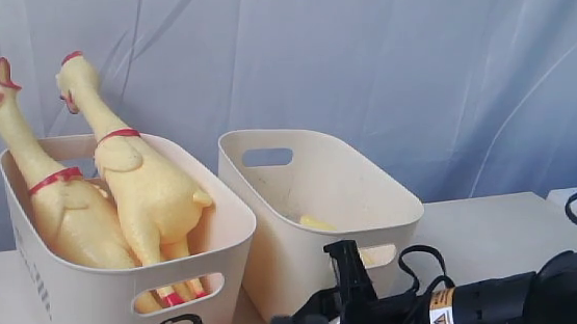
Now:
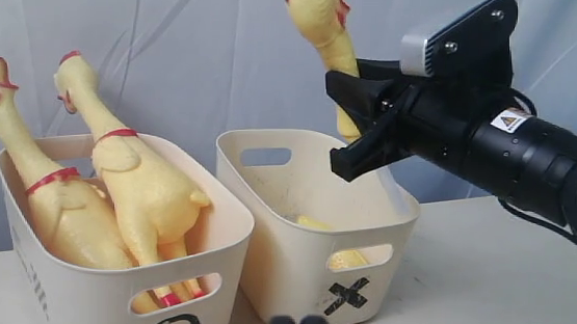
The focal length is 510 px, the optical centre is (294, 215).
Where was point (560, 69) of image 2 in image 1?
[563, 68]
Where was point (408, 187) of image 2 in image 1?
[411, 187]
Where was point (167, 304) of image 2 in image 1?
[170, 304]
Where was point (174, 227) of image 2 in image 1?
[176, 227]
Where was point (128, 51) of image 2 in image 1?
[130, 51]
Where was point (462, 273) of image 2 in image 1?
[464, 273]
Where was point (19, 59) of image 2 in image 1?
[21, 59]
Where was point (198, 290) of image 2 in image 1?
[200, 290]
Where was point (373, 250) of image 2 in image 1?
[376, 251]
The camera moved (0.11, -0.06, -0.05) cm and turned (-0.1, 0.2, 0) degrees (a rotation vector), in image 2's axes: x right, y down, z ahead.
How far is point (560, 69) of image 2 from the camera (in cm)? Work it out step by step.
Match in image 1: (563, 68)
Lens distortion: small
Without the rotation = (563, 68) rotated by (0.1, -0.2, 0) degrees = (561, 67)
Parallax in y = 67 - 69 = -2 px, too small to triangulate
Depth: about 103.3 cm
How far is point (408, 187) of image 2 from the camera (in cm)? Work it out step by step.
Match in image 1: (411, 187)
Lens distortion: small
Without the rotation = (411, 187) rotated by (0.1, -0.2, 0) degrees = (409, 186)
Parallax in x = 409 - 408 = 1 px, too small to triangulate
Depth: about 103.3 cm
